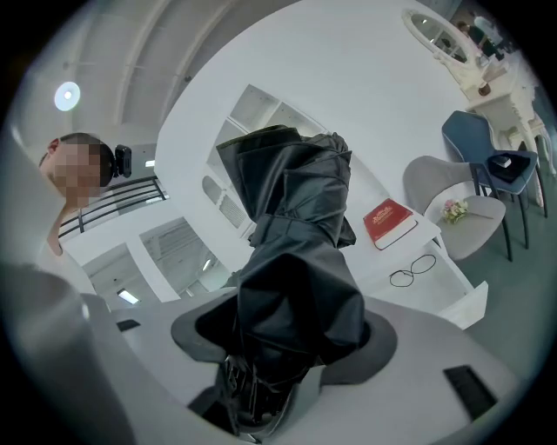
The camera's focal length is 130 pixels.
Depth of point x=211, y=233 from the viewer?

1712 mm

Which of the two, point x=211, y=204 or point x=169, y=165, is further from the camera?

Point x=169, y=165

How far is point x=211, y=204 to point x=169, y=165?

1548 mm

Which has more distance from the camera: point x=293, y=114 or point x=158, y=236?

Point x=158, y=236

Point x=352, y=218 and point x=360, y=228: which of them is farther from the lens?

Point x=352, y=218

What's the as-the-crow-flies distance from point x=360, y=228 to point x=352, y=218?

234 mm

